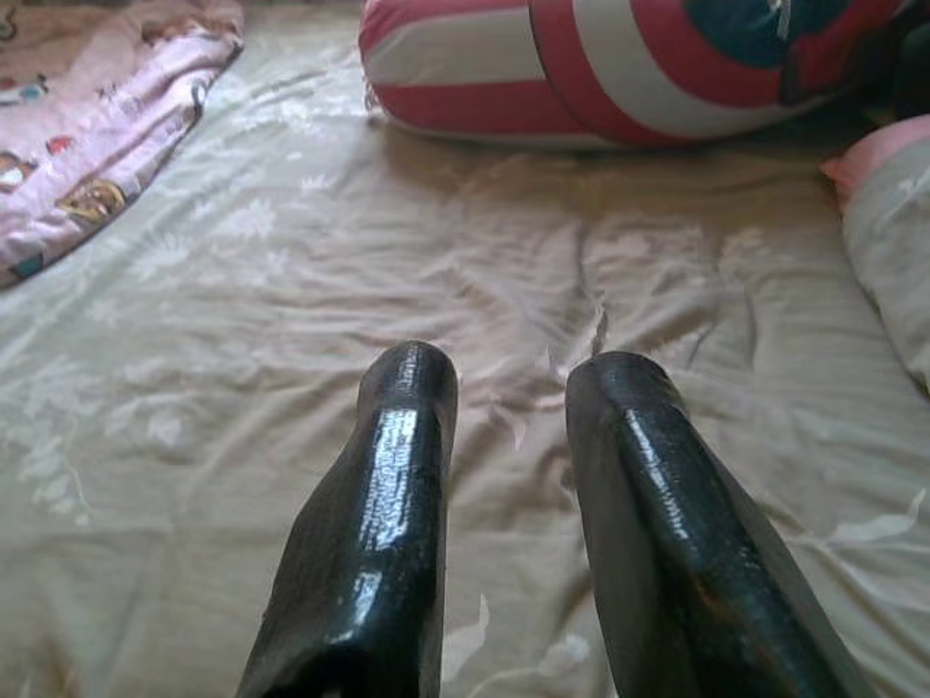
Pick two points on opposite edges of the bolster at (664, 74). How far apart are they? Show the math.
Physical size ≈ 59.5 cm
Edge pixels: (365, 74), (874, 74)
Size in pixels = 874 − 365 = 509 px
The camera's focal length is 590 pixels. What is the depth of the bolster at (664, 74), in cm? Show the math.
Distance = focal length × physical size / size in pixels = 590 × 59.5 / 509 = 69.0 cm
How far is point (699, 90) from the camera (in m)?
0.62
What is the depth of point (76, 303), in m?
0.58
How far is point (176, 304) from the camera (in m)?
0.57
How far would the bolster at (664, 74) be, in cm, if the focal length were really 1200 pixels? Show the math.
Distance = focal length × physical size / size in pixels = 1200 × 59.5 / 509 = 140.3 cm
